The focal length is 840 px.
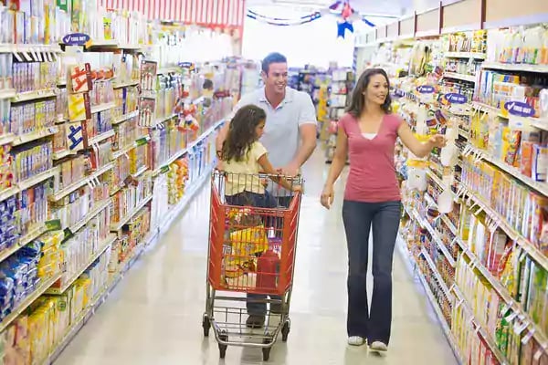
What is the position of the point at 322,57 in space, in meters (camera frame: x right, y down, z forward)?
(1.55, -3.97, 26.61)

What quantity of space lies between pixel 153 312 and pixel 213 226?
1.33m

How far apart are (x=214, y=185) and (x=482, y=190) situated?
1.58 m

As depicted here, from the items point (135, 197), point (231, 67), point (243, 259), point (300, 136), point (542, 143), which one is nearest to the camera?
point (542, 143)

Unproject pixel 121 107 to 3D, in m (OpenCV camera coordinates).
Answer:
(-1.21, -0.60, 6.67)

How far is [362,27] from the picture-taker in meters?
26.1

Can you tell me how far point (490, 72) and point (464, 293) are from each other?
1.34 metres

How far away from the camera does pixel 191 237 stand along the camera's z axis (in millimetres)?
8695

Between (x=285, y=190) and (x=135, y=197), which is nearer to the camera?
(x=285, y=190)

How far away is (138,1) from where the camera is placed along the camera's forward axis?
14750 mm

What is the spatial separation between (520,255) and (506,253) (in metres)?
0.28

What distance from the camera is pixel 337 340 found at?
5621mm

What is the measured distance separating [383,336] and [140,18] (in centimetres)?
377

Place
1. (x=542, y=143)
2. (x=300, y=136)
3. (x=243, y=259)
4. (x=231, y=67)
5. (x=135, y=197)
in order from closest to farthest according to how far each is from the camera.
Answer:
(x=542, y=143), (x=243, y=259), (x=300, y=136), (x=135, y=197), (x=231, y=67)

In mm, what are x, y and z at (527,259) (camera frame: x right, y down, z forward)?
(1136, 346, 3771)

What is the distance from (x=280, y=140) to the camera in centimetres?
570

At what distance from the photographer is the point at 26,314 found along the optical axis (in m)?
4.55

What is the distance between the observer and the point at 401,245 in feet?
28.5

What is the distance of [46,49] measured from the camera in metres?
4.47

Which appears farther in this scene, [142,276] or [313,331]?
[142,276]

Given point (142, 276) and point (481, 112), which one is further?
point (142, 276)

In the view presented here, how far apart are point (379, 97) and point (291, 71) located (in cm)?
1800

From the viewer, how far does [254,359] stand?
16.9ft
